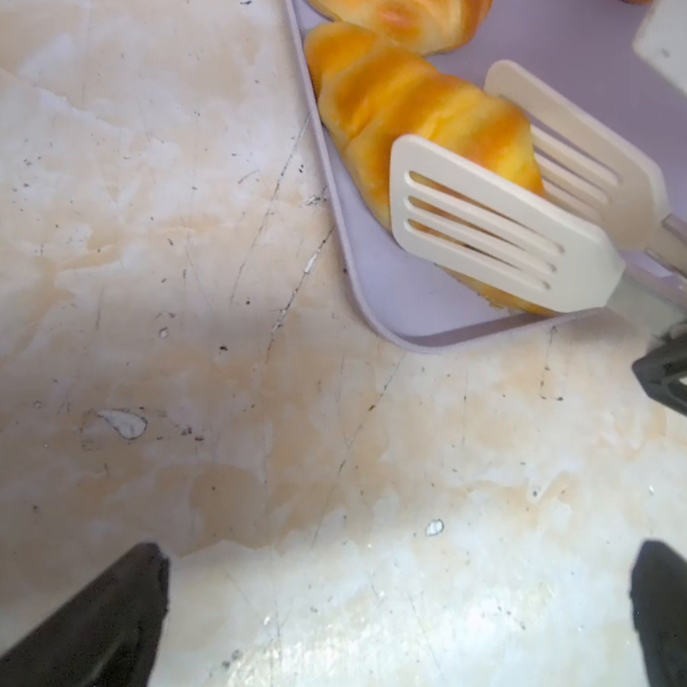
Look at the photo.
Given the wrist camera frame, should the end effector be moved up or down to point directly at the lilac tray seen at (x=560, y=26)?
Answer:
Shift up.
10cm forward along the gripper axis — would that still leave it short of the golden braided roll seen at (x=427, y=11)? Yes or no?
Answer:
yes
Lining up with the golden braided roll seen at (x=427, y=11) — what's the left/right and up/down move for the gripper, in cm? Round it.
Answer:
2cm to the right and 10cm up to line up with the golden braided roll seen at (x=427, y=11).
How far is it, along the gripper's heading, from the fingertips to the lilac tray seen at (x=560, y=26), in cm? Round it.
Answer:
25cm forward.
